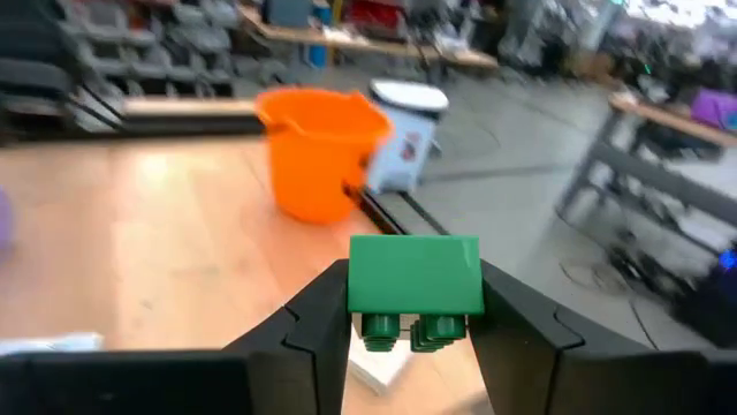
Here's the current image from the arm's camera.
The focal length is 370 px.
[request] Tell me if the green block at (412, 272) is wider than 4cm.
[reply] no
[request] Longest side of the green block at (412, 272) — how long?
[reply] 3.2cm
